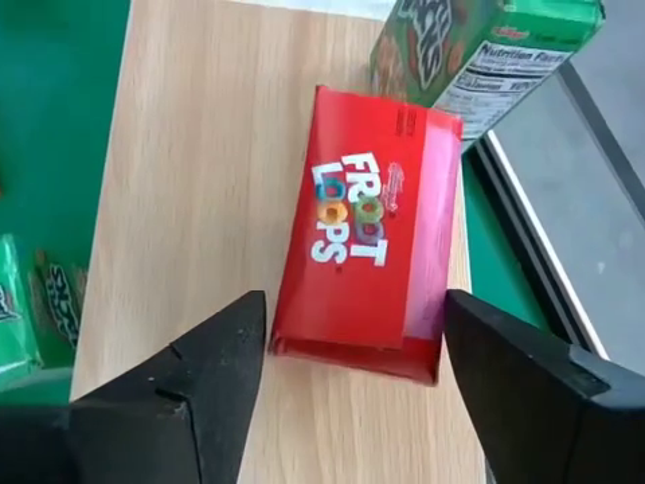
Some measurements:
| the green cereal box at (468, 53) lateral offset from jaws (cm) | right: 4.0 |
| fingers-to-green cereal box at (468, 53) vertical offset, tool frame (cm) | up: 6.3 |
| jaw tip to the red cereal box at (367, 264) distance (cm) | 1.3 |
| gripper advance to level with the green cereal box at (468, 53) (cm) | 7.0 |
